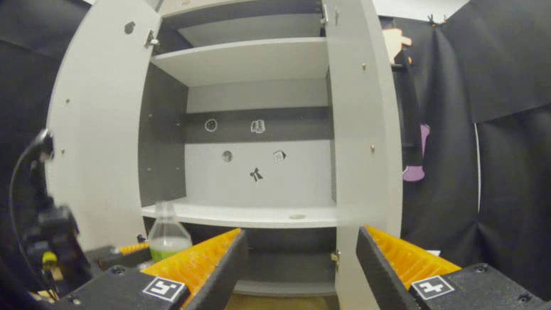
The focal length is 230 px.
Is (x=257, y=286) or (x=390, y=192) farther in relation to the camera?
(x=257, y=286)

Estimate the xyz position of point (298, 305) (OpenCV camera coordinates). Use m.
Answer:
(0.051, 0.493, 0.518)

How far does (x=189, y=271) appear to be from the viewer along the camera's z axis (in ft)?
0.312

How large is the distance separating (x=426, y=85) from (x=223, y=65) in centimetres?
92.0

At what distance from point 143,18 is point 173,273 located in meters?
0.623

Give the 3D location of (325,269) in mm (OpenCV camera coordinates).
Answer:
(137, 386, 580)

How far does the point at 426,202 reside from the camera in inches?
33.47

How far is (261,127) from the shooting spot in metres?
0.737

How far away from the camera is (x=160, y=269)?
9.2 centimetres

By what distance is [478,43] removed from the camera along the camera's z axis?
2.029 ft

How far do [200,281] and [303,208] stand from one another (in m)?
0.528

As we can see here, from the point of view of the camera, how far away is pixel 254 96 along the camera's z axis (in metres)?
0.736

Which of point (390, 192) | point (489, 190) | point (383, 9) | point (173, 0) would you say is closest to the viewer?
point (390, 192)

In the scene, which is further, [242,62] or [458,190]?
[458,190]

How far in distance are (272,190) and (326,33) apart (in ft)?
1.813

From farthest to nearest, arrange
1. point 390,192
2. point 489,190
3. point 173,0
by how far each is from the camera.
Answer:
point 489,190
point 173,0
point 390,192

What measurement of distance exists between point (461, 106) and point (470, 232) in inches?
28.53

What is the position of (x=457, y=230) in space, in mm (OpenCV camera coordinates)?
(870, 443, 789)

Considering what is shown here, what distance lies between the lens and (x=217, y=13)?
1.686 ft

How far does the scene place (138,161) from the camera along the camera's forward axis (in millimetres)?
500

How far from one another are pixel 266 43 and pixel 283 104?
0.279 m

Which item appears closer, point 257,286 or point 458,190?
point 257,286

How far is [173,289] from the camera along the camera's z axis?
2.79 inches
